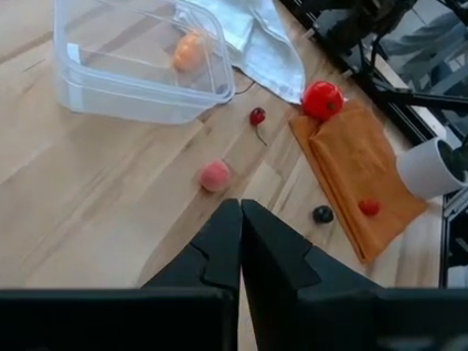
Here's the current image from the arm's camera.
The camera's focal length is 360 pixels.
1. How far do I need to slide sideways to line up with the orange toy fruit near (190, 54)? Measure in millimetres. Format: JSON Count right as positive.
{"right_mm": -38}
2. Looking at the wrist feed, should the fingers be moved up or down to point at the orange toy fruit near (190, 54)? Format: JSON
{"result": "up"}
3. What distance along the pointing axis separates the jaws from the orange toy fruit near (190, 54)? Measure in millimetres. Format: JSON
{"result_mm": 339}
